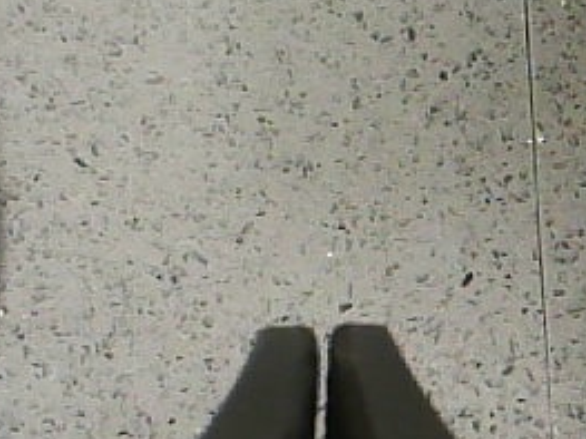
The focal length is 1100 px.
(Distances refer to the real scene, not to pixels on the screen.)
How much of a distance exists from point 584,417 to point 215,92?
5.04 inches

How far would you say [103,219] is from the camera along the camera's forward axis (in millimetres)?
294

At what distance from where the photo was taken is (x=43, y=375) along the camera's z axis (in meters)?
0.286

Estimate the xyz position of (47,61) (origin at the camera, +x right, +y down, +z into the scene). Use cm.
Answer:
(-6.8, -4.4, 30.5)

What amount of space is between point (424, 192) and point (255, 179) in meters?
0.045

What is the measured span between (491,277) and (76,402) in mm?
110

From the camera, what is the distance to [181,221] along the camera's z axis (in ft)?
0.961

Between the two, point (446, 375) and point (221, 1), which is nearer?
point (446, 375)

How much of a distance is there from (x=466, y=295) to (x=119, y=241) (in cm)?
9.2

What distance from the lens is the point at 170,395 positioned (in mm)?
283

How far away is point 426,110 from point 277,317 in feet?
0.225

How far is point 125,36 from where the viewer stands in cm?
30.5

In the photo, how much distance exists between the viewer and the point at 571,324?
0.281 m

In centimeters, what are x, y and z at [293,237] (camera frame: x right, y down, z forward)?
(0.0, 0.5, 29.0)

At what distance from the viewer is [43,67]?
30.5cm

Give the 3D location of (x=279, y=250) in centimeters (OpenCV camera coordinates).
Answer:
(-0.3, 0.8, 28.9)

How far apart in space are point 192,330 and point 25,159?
66mm

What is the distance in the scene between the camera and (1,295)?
29.1cm

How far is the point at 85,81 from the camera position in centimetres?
30.3
